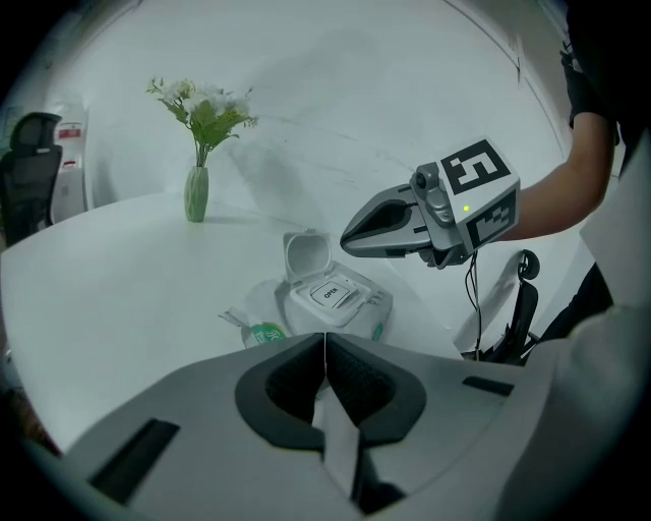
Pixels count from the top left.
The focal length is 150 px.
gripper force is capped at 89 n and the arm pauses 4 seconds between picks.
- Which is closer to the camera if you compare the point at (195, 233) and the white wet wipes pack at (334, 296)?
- The white wet wipes pack at (334, 296).
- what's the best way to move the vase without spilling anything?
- grip the body gently, keep it upright
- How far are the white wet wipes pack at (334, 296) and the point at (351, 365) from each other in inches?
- 3.5 inches.
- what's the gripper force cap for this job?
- 89 n
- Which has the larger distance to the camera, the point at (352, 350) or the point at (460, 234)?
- The point at (460, 234).
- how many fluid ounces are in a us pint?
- 16 fluid ounces
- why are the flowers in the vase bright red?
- they aren't red, the flowers are white with green leaves.
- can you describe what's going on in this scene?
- a white table against a pale wall holds some flowers in a green vase and a plastic pack with its lid flipped open. a person's arm reaches in from the right with a gripper that has black and white markers on it. another gripper's jaws are in the foreground, and there's a dark office chair off to the left.
